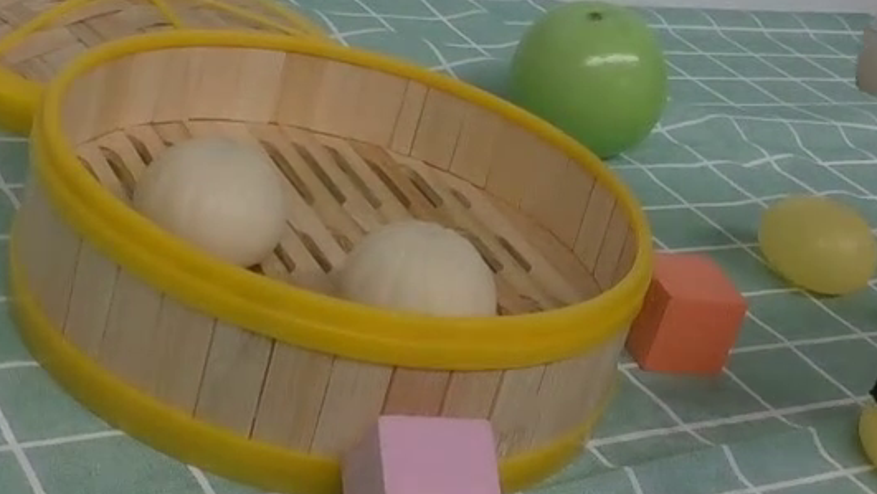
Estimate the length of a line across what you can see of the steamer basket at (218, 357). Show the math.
True size ≈ 19.2 cm
Opposite edges: (26, 189), (619, 352)
Apparent size = sqrt((619 - 26)^2 + (352 - 189)^2) = 615 px
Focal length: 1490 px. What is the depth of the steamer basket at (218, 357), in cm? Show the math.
Depth = focal length * true size / apparent size = 1490 * 19.2 / 615 = 46.5 cm
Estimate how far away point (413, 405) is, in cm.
42.8
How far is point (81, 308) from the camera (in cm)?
44.4
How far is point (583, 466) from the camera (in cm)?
48.9
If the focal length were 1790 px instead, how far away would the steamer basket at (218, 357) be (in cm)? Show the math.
Depth = focal length * true size / apparent size = 1790 * 19.2 / 615 = 55.9 cm
